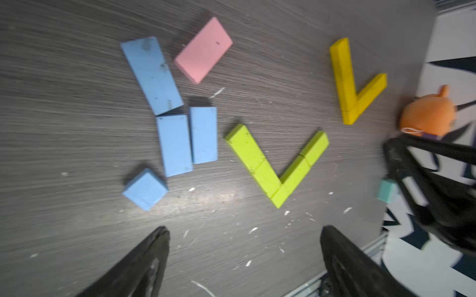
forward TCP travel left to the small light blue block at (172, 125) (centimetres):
10
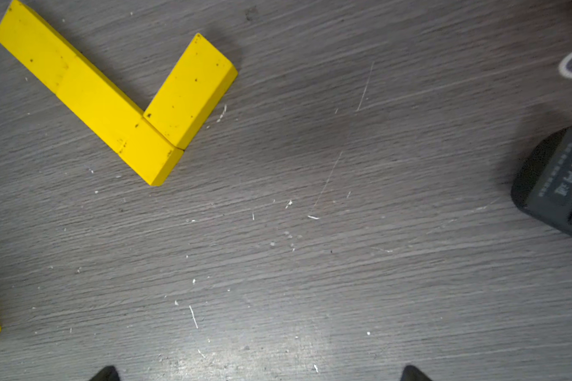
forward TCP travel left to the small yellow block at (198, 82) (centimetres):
13
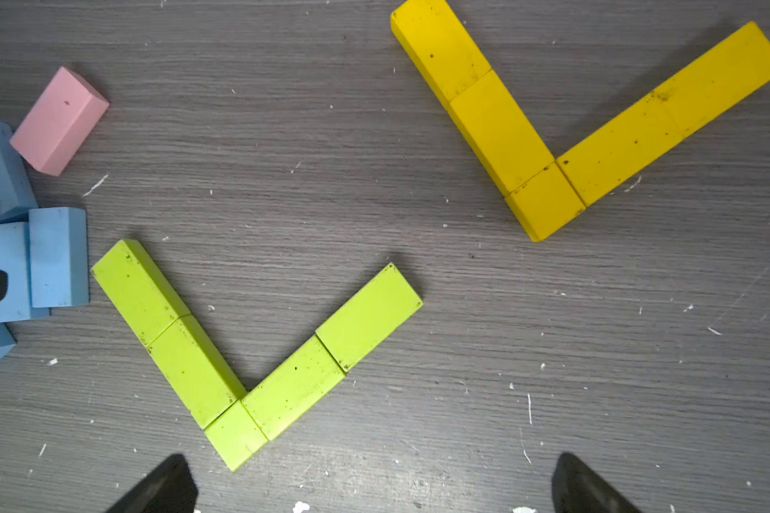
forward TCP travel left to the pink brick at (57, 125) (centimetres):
19
